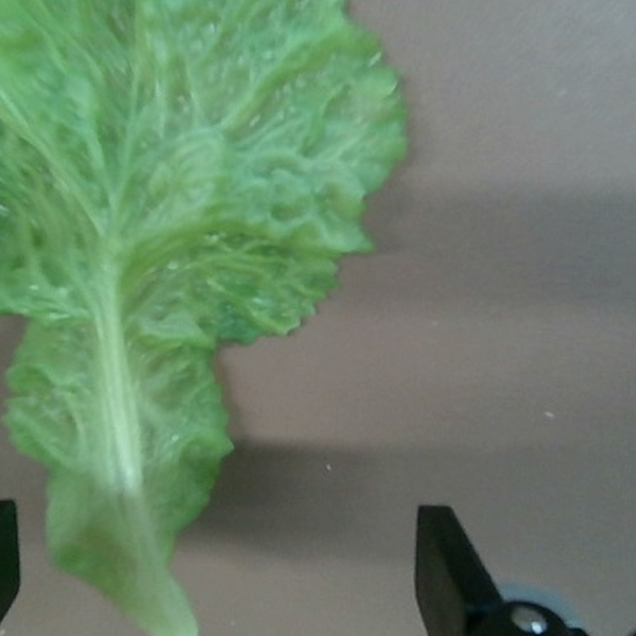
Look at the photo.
Starting from the current fingertip position, how should the arm move in the gripper frame to reach the lettuce leaf (m)? Reply in plain English. -> 0.012 metres to the left, 0.092 metres up and 0.000 metres forward in the gripper frame.
